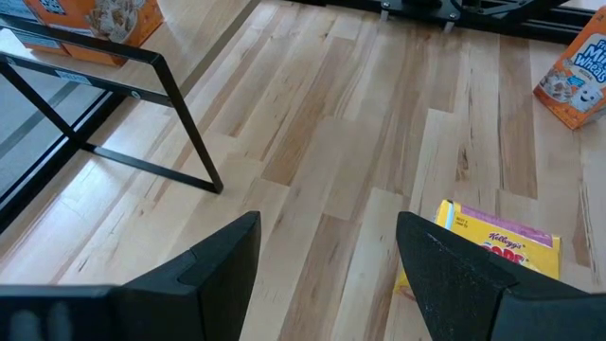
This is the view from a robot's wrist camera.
**Would a gripper starting at the left edge of the image have less or more risk of hitting the orange box at [571, 89] than one at the right edge?**
Less.

**If the yellow cereal box at [528, 246] were shoved to the right across the picture, would it head toward the middle or the edge?**
The edge.

